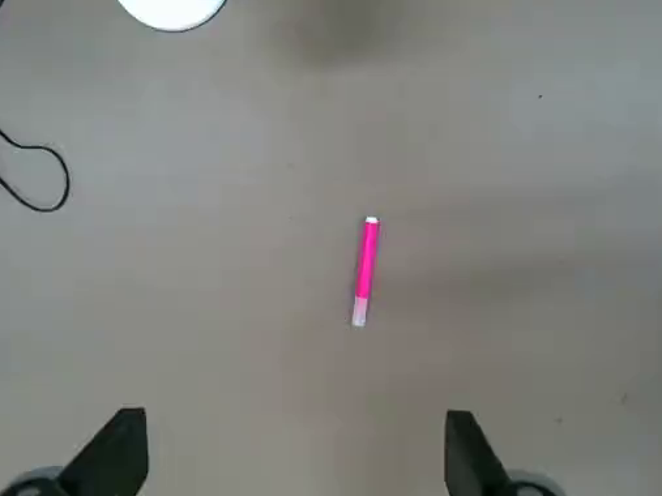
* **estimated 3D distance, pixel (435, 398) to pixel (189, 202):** 38.6 cm
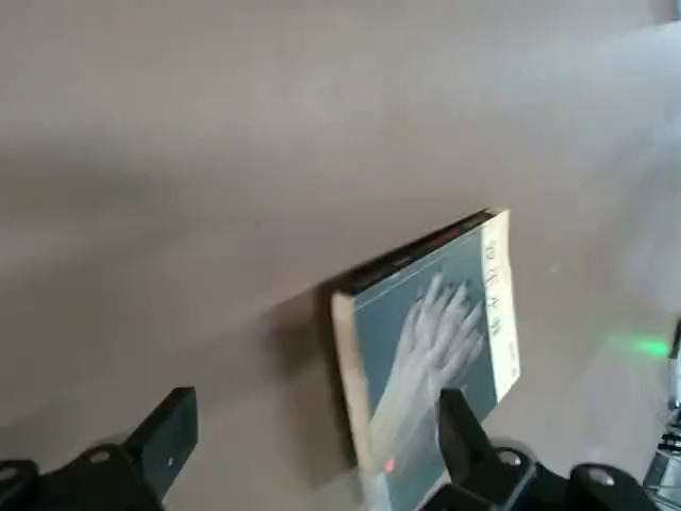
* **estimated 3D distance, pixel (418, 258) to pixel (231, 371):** 13.1 cm
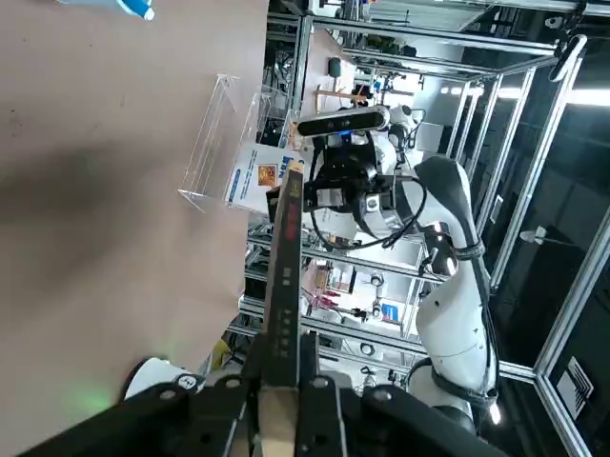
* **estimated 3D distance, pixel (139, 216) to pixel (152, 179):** 7.9 cm
